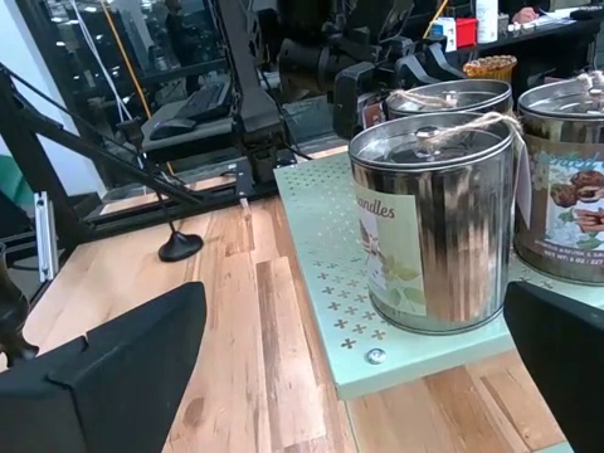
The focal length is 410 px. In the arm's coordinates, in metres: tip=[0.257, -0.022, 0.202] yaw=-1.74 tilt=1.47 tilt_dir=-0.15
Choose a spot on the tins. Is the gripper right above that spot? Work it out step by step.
Tins: at (437, 219)
Going straight down, the gripper lands: below the image
Offset right in the image ≈ 0.033 m
Offset up in the image ≈ 0.066 m
Image right, in the arm's axes = (cos(yaw), sin(yaw)) = (cos(-1.74), sin(-1.74)) = (-0.168, -0.986)
Image up, in the arm's axes = (-sin(yaw), cos(yaw)) = (0.986, -0.168)
Move = offset right × image right + offset up × image up = 0.033 × (-0.168, -0.986) + 0.066 × (0.986, -0.168) = (0.060, -0.044) m
Goal = tip + move = (0.257, -0.022) + (0.060, -0.044) = (0.317, -0.066) m
Length of the move = √(0.060² + (-0.044)²) = 0.074 m
Lined up (within 0.02 m)? 0.074 ≥ 0.02, so no
